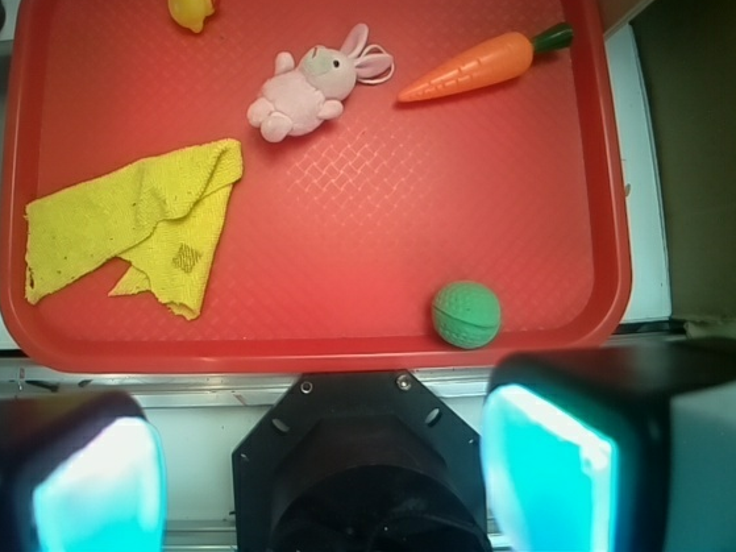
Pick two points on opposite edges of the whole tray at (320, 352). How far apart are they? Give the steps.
Actual span ≈ 40.8 cm
Opposite edges: (4, 160), (617, 139)
Span in pixels = sqrt((617 - 4)^2 + (160 - 139)^2) = 613 px
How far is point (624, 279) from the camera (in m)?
0.28
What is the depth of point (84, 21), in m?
0.29
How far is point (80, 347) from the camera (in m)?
0.27
